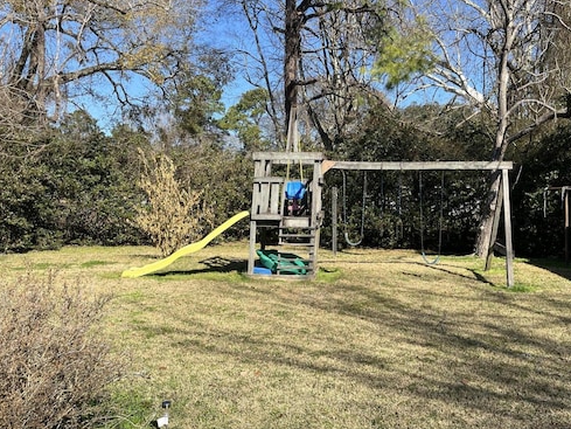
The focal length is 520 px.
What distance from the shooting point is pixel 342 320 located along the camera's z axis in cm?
548

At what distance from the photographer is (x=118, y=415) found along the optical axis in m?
2.77

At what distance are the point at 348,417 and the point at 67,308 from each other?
1.66 m

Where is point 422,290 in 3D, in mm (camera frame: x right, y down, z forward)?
(1917, 1063, 7299)

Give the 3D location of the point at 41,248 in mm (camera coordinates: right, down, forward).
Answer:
(-5530, 766, 12152)

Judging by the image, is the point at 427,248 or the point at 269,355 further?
the point at 427,248

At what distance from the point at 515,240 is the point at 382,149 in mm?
3803

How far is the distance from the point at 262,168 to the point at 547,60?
9.23 metres

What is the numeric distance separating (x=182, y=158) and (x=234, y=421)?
11.0 m

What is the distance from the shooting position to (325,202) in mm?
12930

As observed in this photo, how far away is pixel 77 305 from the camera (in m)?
2.74

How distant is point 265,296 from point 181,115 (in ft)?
63.1

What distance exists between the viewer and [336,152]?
13299mm

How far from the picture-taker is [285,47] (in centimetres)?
1588

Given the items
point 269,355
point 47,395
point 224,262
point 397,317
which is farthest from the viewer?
point 224,262

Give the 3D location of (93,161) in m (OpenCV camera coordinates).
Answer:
(-4.49, -1.24, 12.51)

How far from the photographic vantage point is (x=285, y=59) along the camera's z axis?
1585cm

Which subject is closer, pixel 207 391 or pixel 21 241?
pixel 207 391

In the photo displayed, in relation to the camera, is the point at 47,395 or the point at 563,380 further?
the point at 563,380

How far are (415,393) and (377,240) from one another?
977 cm

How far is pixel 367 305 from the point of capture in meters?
6.28

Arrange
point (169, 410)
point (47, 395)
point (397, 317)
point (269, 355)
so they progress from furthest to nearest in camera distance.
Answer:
point (397, 317) → point (269, 355) → point (169, 410) → point (47, 395)

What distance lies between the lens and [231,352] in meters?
4.31
